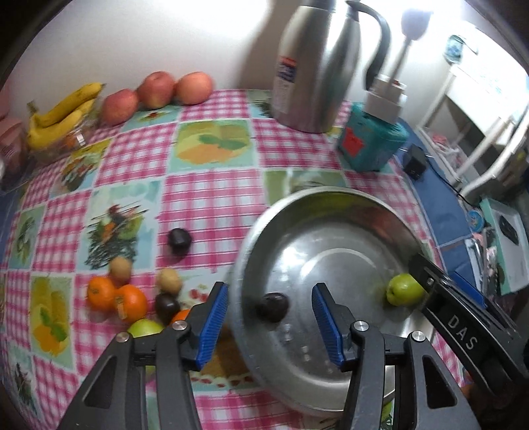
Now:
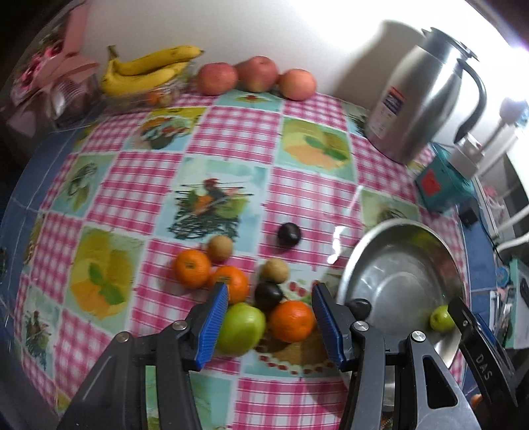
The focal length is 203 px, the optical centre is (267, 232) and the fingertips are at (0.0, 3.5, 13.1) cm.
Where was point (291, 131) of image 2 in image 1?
[185, 135]
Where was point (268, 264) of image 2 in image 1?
[160, 275]
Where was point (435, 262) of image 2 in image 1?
[376, 226]
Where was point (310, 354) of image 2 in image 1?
[231, 364]
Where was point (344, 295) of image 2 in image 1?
[239, 293]
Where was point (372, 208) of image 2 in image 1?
[280, 188]
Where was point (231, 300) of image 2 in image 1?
[128, 319]
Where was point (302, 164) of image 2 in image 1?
[195, 165]
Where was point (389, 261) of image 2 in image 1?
[310, 240]
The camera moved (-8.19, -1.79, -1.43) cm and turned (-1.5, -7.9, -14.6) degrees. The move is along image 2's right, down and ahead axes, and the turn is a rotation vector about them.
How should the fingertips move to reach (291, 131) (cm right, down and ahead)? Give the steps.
Same point in image 1: (185, 135)
Lens distortion: too large to triangulate
Estimated depth ≈ 28.7 cm
Right of the camera ≈ 3.6 cm
Down from the camera ≈ -15.8 cm
Offset = (right, down, depth) - fingertips = (3.6, -15.8, 28.7) - (0.0, 3.5, 13.1) = (3.6, -19.3, 15.6) cm
Between the fingers? no
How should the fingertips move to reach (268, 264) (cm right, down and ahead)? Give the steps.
Same point in image 1: (160, 275)
Lens distortion: too large to triangulate
Estimated depth ≈ 18.8 cm
Right of the camera = (x - centre x) × depth / focal length = (268 - 267) × 18.8 / 203 = 0.1 cm
Down from the camera = (y - centre y) × depth / focal length = (264 - 232) × 18.8 / 203 = 3.0 cm
Offset = (right, down, depth) - fingertips = (0.1, 3.0, 18.8) - (0.0, 3.5, 13.1) = (0.1, -0.5, 5.7) cm
Between the fingers? no
